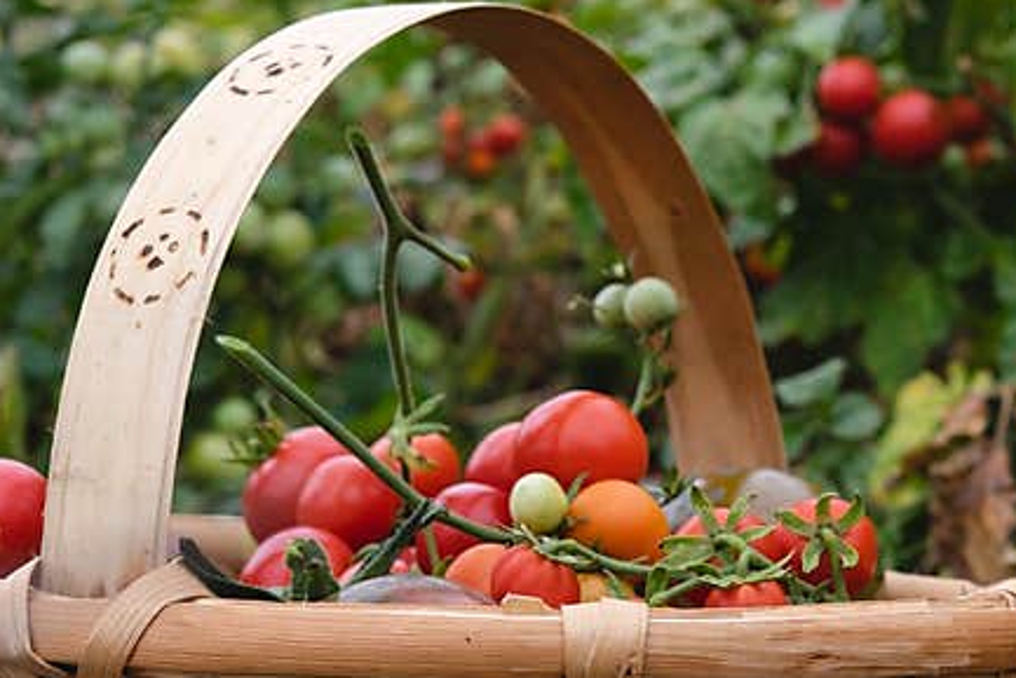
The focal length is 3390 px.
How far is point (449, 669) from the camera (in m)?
1.035
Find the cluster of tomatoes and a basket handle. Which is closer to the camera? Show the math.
Cluster of tomatoes: at (888, 120), depth: about 164.7 cm
Basket handle: at (224, 186), depth: about 108.2 cm
Compare the depths: 108.2 < 164.7
Closer: basket handle
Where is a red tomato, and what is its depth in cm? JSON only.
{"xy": [583, 439], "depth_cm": 122.3}
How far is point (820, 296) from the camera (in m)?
1.679
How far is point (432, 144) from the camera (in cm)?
190.4
